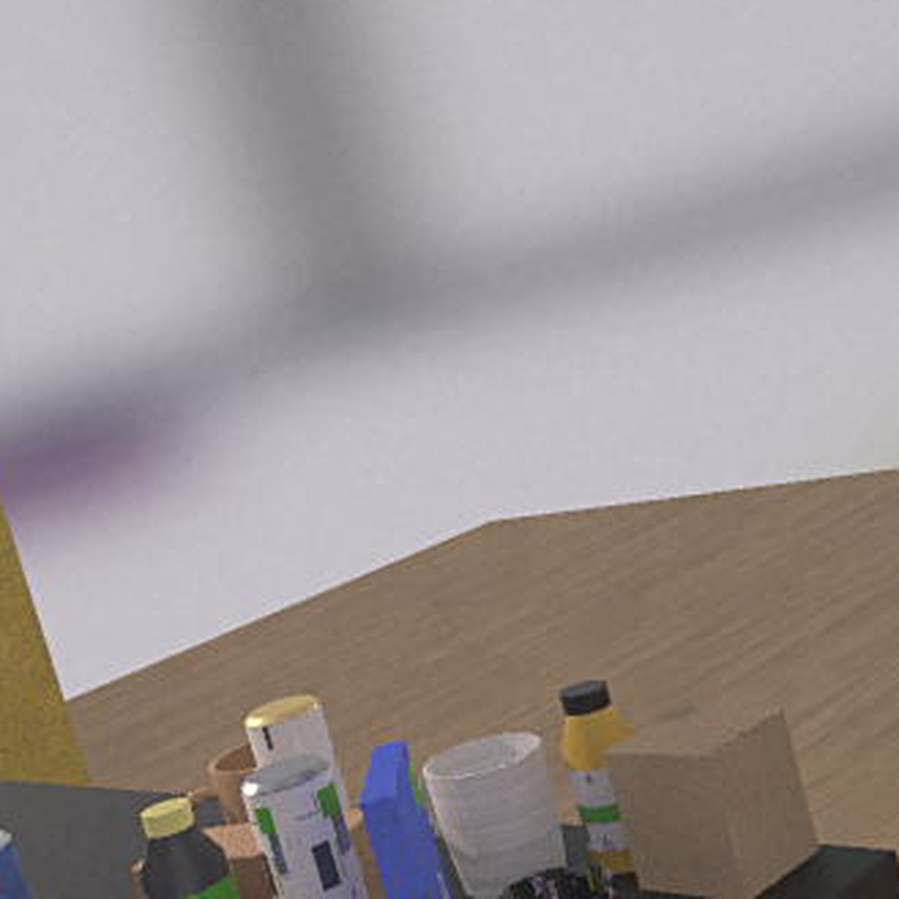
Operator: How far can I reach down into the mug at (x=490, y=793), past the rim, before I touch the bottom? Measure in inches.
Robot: 3 inches
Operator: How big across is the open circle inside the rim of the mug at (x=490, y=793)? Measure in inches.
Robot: 3 inches
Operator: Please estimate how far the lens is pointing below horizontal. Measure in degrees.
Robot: 5 deg
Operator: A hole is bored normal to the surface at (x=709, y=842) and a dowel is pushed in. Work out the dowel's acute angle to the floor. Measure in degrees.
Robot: 0 deg
